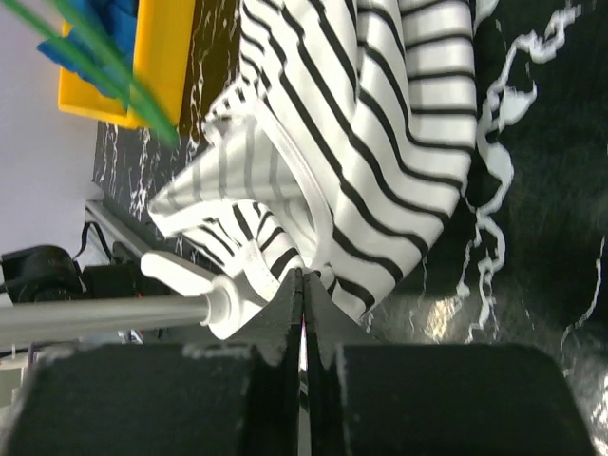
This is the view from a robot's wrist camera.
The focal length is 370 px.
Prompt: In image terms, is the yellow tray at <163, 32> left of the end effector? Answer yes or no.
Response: yes

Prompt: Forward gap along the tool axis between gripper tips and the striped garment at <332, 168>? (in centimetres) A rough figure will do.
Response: 7 cm

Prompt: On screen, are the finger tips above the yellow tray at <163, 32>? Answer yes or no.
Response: no

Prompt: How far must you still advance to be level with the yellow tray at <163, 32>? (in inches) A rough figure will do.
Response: 13 in

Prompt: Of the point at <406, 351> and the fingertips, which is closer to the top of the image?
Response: the fingertips

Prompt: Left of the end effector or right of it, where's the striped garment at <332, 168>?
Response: right

